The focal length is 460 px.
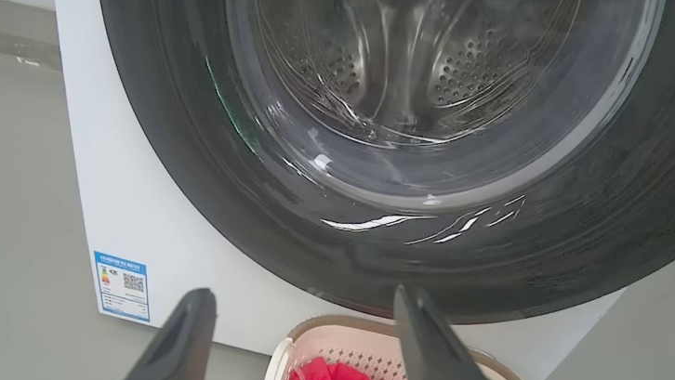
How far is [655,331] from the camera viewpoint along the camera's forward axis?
934 millimetres

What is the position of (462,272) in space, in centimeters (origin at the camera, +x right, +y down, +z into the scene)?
(11.7, 7.7, 42.7)

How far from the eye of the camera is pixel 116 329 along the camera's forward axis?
55.2 centimetres

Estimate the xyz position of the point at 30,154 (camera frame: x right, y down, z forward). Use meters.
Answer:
(-0.538, -0.065, 0.764)

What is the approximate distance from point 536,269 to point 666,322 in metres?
0.78

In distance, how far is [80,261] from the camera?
0.62 meters

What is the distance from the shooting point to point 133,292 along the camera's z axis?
0.54 m

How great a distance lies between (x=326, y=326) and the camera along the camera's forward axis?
0.50m

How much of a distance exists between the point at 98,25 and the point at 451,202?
344mm

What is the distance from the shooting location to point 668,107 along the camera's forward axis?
0.38 metres

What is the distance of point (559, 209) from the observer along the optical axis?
1.408ft

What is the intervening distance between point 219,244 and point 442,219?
0.765 feet

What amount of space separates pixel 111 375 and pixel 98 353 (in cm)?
3.7

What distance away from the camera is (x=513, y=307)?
0.43 metres

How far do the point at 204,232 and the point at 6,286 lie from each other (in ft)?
1.01

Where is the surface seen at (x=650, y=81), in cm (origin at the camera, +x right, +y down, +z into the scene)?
(24.6, -8.5, 38.3)

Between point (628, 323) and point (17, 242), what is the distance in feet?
3.66

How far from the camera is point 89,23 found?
37.7 centimetres
